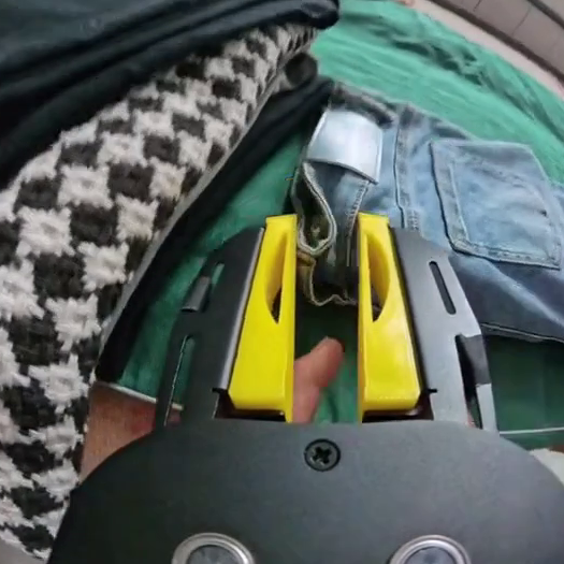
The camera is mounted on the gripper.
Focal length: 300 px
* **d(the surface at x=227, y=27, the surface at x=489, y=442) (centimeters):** 29
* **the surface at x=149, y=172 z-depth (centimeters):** 16
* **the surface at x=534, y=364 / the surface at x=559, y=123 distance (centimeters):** 81
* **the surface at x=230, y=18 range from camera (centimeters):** 19
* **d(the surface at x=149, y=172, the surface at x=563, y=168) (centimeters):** 87
